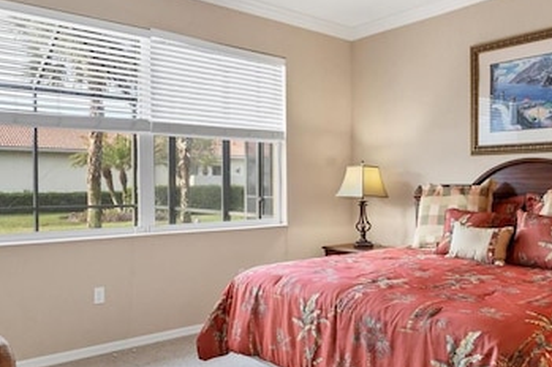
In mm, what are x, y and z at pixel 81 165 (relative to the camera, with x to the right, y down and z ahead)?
(-1433, -127, 3985)

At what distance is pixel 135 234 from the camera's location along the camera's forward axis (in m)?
4.07

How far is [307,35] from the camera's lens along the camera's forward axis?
5187mm

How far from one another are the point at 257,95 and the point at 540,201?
2.54 metres

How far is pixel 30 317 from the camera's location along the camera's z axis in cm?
357

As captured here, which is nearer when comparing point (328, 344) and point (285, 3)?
point (328, 344)

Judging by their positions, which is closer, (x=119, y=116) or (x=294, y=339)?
(x=294, y=339)

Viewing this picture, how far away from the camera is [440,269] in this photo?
3.06 metres

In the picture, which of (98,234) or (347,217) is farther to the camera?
(347,217)

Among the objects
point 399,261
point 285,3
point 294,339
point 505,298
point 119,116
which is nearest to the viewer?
point 505,298

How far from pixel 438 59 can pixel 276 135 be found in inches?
63.2

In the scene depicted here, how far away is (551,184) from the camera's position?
380 cm

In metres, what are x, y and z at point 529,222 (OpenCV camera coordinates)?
(1.65, 0.25, 3.34)

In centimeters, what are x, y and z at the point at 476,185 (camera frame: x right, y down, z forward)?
(161, 2, 415)

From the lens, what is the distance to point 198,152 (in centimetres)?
456

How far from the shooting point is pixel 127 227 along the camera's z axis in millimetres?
4128

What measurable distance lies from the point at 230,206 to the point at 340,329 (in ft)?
7.94

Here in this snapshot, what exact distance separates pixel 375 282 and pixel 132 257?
6.88 ft

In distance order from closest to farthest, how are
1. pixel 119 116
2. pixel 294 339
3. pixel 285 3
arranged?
pixel 294 339 < pixel 119 116 < pixel 285 3

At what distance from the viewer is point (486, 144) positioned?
429cm

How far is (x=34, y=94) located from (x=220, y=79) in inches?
59.6

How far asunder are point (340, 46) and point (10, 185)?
3359 mm

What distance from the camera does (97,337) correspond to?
384cm
